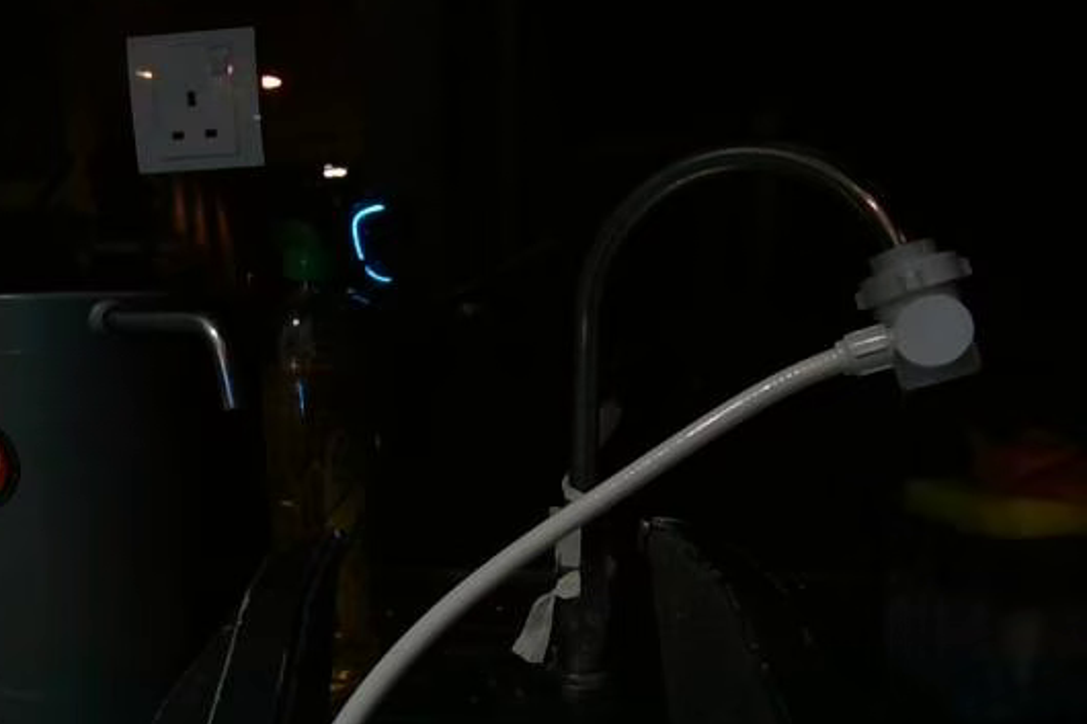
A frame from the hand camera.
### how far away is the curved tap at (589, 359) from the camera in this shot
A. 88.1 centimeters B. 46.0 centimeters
B. 46.0 centimeters

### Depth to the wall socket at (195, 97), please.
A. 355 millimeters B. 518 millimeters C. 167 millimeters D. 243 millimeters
B. 518 millimeters

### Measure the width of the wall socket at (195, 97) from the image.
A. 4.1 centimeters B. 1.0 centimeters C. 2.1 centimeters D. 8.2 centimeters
D. 8.2 centimeters

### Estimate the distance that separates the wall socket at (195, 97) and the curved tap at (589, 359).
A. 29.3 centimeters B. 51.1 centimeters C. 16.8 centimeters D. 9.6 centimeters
A. 29.3 centimeters

